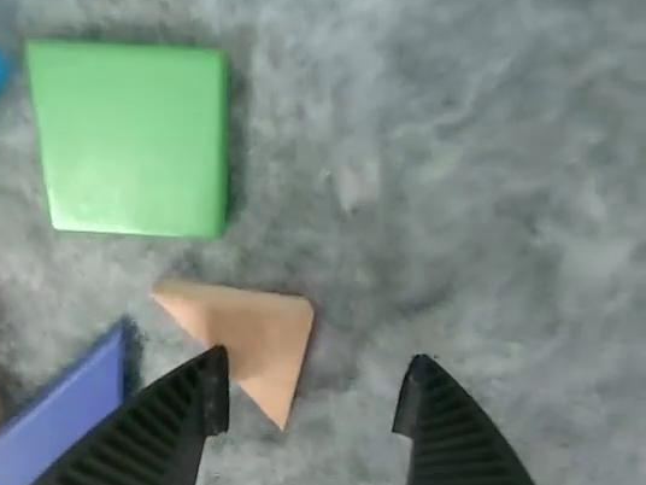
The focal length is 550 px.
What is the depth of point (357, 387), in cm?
13.3
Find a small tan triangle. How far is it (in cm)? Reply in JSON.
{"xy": [264, 328], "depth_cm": 12.3}
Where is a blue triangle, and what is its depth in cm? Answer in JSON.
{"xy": [87, 392], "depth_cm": 12.6}
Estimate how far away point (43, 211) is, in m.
0.12
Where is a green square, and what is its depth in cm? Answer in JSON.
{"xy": [133, 117], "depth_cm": 10.1}
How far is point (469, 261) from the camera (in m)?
0.12
